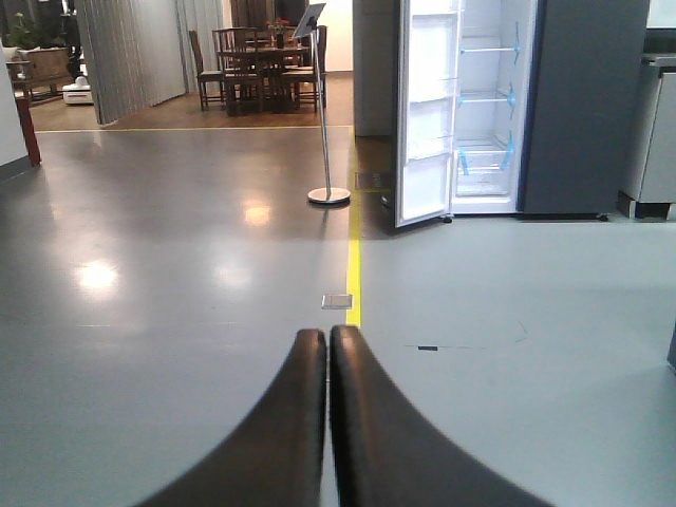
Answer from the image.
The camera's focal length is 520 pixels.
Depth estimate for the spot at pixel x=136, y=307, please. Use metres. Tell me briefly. Close to 2.02 m.
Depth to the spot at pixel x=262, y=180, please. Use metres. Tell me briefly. About 3.68 m.
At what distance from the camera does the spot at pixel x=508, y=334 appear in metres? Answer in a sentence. I'd say 1.74 m.
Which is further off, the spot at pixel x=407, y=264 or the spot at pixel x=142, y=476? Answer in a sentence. The spot at pixel x=407, y=264 lies farther out.
